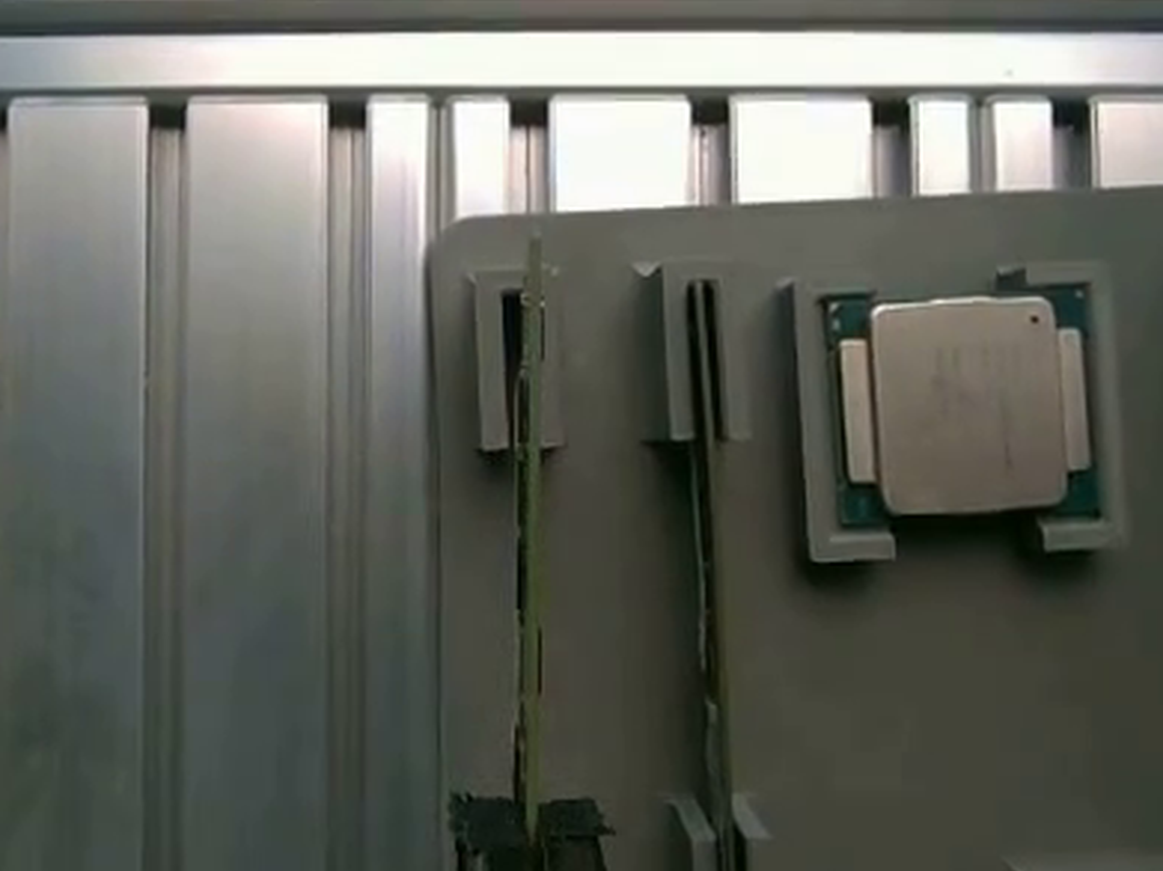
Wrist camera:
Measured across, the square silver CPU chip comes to 3.8 cm.
